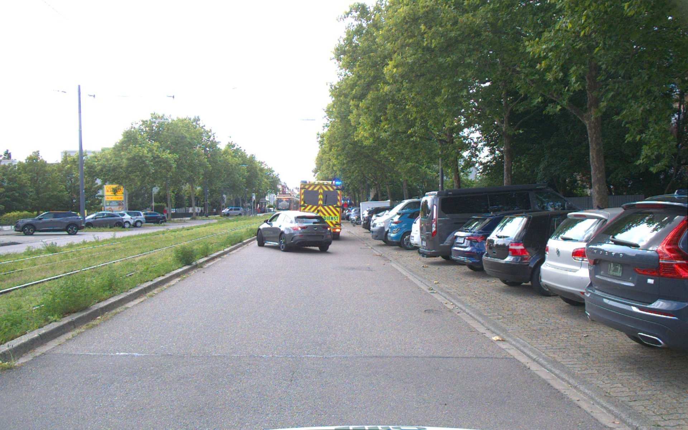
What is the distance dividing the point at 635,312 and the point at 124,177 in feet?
184

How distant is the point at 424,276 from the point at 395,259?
4.89 metres

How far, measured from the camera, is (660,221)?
5024mm

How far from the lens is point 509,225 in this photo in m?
11.5

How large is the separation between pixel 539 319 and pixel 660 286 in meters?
3.20

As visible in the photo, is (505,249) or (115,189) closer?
(505,249)

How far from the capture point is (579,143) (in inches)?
1178

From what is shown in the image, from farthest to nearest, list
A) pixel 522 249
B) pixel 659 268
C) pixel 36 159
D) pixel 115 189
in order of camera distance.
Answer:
pixel 115 189
pixel 36 159
pixel 522 249
pixel 659 268

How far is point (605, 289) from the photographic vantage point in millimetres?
6005

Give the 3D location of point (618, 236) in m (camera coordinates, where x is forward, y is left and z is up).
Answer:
(5.73, -2.66, -0.24)

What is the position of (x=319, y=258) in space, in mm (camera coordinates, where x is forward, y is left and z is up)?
(18736, 995, -1439)

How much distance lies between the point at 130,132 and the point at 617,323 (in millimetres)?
58289

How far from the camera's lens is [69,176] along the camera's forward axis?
61132 millimetres

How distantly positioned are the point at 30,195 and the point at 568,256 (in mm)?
49909

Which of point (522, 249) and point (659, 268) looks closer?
point (659, 268)

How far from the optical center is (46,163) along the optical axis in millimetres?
54069

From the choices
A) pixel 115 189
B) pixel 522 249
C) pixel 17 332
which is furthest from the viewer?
pixel 115 189

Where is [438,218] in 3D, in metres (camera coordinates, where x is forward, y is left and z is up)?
(16.22, -2.50, -0.18)

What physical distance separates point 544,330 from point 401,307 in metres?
2.69

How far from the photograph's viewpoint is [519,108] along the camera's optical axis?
2758 centimetres

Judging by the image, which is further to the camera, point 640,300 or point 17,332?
point 17,332

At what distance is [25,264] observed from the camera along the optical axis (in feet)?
52.6

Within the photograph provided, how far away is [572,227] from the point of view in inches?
345
